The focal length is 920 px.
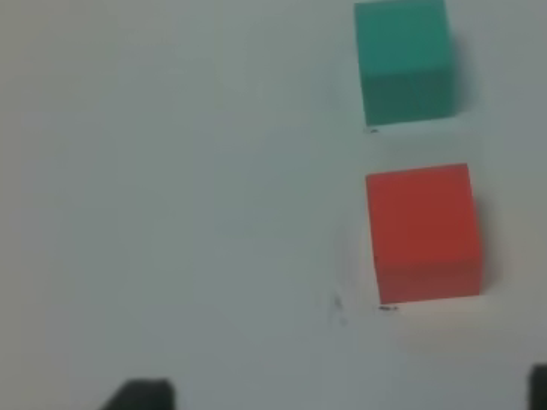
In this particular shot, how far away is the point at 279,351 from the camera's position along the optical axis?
1.191ft

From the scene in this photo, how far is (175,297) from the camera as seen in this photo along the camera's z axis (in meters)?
0.381

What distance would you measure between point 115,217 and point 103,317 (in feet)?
0.153

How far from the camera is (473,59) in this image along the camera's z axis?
422mm

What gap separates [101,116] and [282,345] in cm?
14.6

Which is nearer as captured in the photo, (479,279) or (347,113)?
(479,279)

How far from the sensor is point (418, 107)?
15.66 inches

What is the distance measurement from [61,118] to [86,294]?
0.310 ft

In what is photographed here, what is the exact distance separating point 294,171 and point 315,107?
0.035 m

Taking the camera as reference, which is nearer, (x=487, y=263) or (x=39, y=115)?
(x=487, y=263)

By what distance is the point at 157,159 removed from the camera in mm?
418

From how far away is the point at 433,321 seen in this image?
14.18 inches

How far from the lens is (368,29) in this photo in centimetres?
38.8

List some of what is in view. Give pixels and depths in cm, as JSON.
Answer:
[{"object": "teal cube", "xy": [403, 58], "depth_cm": 37.8}]

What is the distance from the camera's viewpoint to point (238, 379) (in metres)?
0.360

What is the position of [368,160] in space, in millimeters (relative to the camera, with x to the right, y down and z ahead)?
(42, -20, 402)

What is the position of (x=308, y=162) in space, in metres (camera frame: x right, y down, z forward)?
(0.015, -0.019, 0.406)
